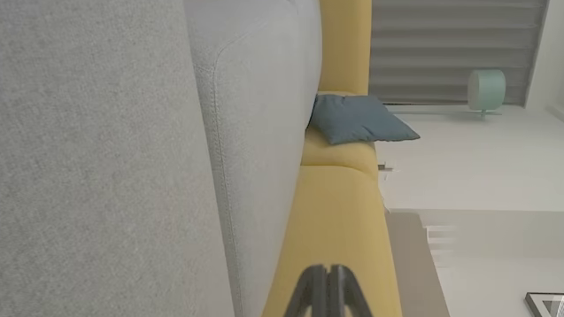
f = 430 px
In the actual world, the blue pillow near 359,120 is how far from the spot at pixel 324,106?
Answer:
My estimate is 20 centimeters.
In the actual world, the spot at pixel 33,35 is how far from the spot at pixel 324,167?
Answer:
My estimate is 158 centimeters.
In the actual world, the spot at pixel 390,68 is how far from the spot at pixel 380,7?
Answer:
My estimate is 48 centimeters.
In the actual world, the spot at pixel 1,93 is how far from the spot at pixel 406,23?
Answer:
My estimate is 381 centimeters.
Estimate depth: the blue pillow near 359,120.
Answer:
Its depth is about 202 centimeters.
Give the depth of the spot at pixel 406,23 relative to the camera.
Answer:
It's roughly 366 centimeters from the lens.
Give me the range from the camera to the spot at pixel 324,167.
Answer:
Close to 175 centimeters.
